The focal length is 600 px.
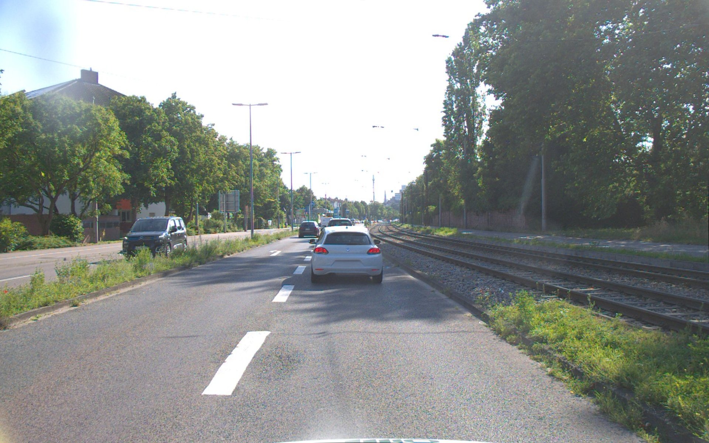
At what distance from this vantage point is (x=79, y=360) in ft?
21.7

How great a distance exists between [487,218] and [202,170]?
29.9m

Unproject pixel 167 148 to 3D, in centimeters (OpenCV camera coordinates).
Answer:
(-1727, -594, 5351)

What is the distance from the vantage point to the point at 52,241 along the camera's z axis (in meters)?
37.3

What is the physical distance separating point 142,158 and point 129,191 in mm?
3700

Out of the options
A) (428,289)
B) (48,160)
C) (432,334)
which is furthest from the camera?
(48,160)

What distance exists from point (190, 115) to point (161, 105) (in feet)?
15.3

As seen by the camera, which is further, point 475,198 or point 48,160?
point 475,198

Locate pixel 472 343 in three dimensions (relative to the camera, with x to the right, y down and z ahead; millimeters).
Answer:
(1423, 1512, 7529)

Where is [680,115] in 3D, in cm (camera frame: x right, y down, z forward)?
(1515, -461, 2822)

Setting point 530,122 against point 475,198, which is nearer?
point 530,122

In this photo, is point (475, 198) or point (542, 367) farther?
point (475, 198)

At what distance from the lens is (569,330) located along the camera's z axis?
275 inches

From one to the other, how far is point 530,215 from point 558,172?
445 centimetres

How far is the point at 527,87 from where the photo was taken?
111 feet

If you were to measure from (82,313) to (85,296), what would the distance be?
1.72 meters

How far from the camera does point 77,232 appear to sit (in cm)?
4000

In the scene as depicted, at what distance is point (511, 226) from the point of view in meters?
49.9

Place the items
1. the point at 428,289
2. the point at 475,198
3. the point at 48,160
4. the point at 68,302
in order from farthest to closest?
the point at 475,198, the point at 48,160, the point at 428,289, the point at 68,302

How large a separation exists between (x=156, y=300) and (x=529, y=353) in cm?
784

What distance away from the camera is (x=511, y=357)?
6772 mm

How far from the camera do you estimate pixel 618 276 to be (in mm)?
14170

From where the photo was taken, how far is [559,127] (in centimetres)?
3416
